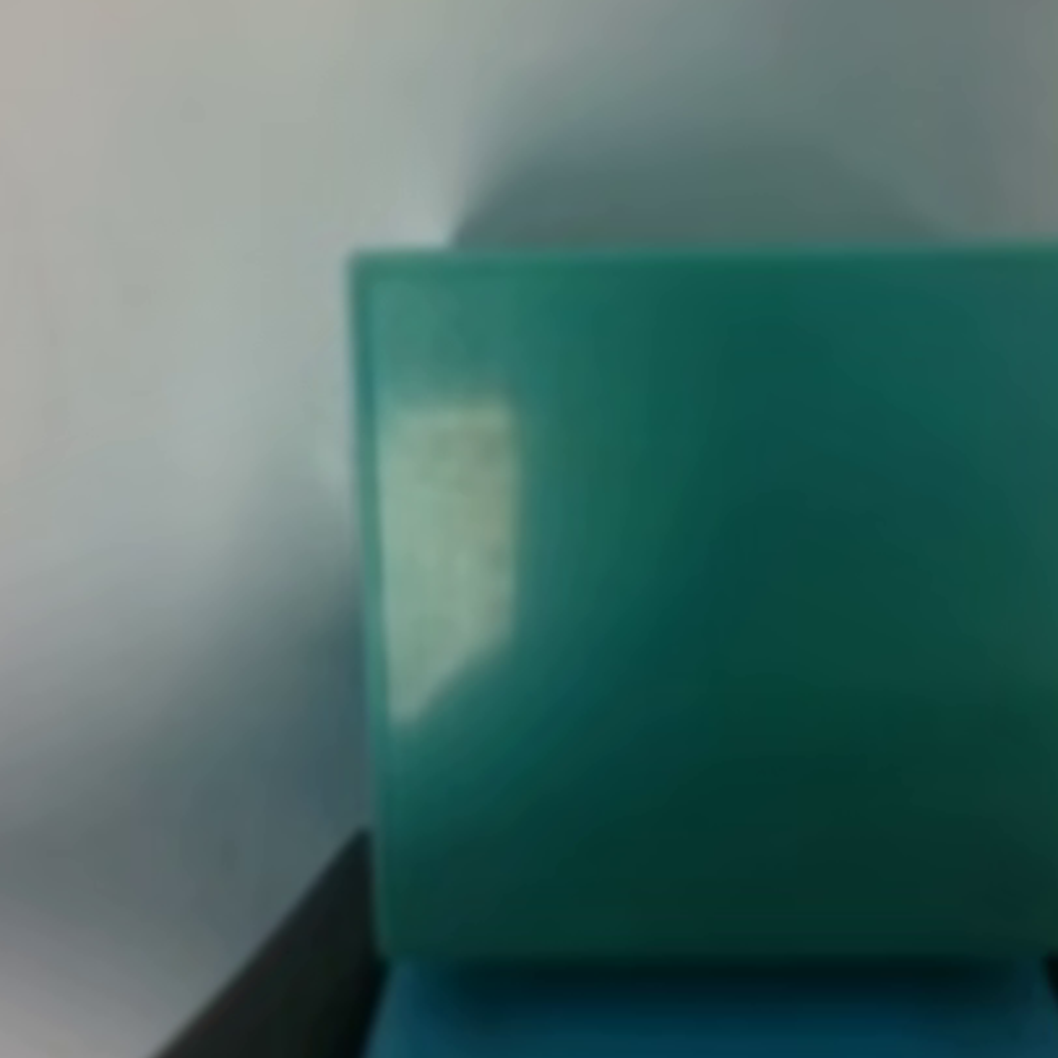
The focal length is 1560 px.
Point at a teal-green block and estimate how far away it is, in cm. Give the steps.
Pixel: (723, 600)
Edges: (725, 254), (725, 955)
Size in pixels = 955 − 254 = 701 px
Actual size ≈ 4.1 cm
Distance = focal length × actual size ÷ size in pixels = 1560 × 4.1 ÷ 701 = 9.1 cm
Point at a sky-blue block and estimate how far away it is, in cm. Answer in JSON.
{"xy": [723, 1046], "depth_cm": 9.4}
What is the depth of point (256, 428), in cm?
12.9
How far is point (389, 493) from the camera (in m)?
0.089
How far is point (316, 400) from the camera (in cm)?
12.8
